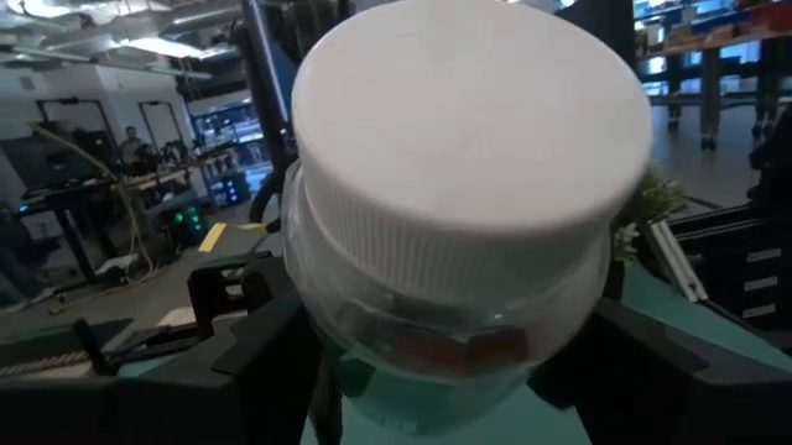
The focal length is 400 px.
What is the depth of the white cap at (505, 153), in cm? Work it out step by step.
Actual span ≈ 4.5 cm
Opposite edges: (301, 153), (649, 153)
Span in pixels = 649 - 301 = 348 px
Depth = focal length × actual span / span in pixels = 400 × 4.5 / 348 = 5.2 cm
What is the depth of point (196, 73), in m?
4.415
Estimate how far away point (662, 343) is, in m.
0.067
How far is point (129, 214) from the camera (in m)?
3.762
